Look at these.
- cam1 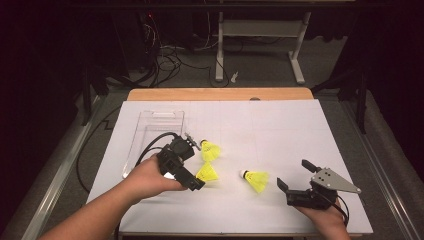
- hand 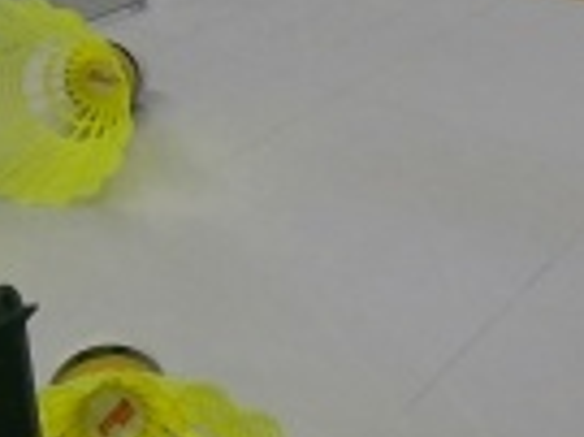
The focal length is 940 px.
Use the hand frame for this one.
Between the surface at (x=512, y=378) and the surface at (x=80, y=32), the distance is eighteen centimetres.
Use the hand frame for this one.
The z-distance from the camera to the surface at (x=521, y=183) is thirty-one centimetres.
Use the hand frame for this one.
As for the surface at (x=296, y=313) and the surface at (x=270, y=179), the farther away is the surface at (x=270, y=179).
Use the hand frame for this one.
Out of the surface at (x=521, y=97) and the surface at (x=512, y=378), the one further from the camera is the surface at (x=521, y=97).
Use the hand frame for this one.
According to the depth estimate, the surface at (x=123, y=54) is thirty-four centimetres from the camera.
